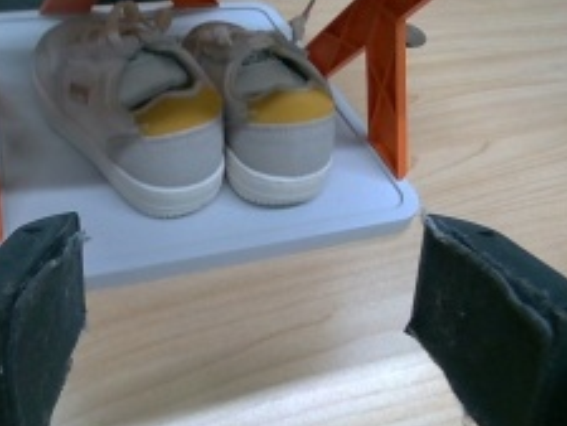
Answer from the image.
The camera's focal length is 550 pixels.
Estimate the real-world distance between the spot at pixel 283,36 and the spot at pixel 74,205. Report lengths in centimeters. They're about 15.2 centimeters apart.
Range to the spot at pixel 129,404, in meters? 0.226 meters.
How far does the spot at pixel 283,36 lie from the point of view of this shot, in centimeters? The camera is 31.9 centimeters from the spot at pixel 283,36.
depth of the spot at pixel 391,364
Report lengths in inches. 10.6 inches from the camera.
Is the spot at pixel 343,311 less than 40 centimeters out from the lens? Yes
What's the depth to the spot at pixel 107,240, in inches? Looks like 10.7 inches.
